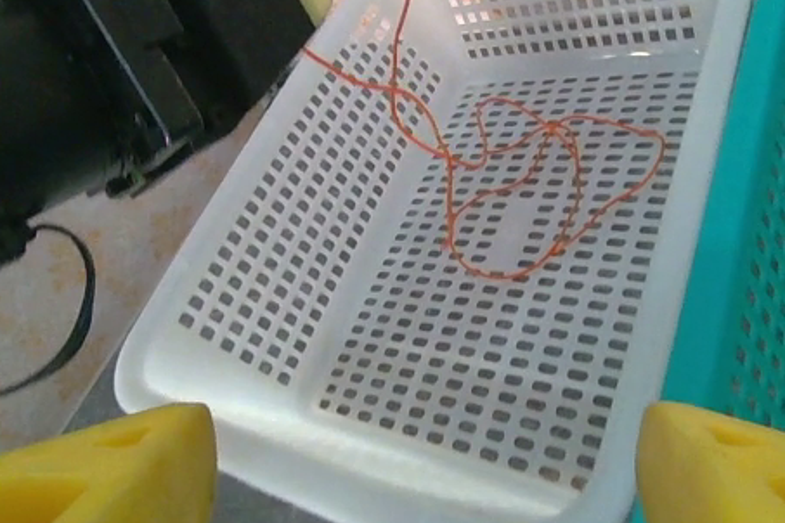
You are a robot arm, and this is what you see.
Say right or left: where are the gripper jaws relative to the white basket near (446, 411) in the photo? left
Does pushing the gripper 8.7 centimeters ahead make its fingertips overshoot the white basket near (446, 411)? no
